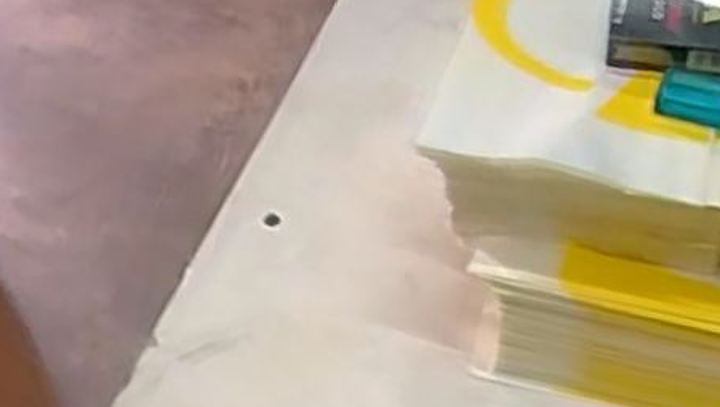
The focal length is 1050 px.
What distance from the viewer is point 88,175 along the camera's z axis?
5.538ft

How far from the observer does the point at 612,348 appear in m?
0.43

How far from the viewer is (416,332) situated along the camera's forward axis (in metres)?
0.47

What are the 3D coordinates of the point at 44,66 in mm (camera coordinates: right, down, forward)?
(-573, -248, 1906)

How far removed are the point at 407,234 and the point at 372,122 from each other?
4.19 inches

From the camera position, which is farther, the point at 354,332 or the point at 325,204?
the point at 325,204

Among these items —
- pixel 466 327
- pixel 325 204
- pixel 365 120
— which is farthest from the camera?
pixel 365 120

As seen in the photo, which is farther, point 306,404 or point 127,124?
point 127,124

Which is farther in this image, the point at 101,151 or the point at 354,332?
the point at 101,151

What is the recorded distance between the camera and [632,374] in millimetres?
435

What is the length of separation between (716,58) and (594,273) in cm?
10.6

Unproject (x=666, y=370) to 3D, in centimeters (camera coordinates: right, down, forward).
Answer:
(12.5, 6.8, 43.0)

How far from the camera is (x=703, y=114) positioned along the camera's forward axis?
43.2cm

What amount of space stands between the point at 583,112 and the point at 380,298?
0.412ft

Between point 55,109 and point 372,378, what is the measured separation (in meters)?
1.50

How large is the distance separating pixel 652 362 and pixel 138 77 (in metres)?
1.64

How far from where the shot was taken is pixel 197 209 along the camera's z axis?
1.56 meters

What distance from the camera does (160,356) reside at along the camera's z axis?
1.481 feet

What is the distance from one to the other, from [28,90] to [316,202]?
4.888 feet

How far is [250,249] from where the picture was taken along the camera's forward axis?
51.2 centimetres

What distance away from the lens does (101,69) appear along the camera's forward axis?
6.122 feet

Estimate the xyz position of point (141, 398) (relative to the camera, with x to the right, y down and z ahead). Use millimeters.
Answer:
(-89, 79, 435)

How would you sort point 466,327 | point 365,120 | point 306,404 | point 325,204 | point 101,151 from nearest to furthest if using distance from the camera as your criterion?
point 306,404
point 466,327
point 325,204
point 365,120
point 101,151
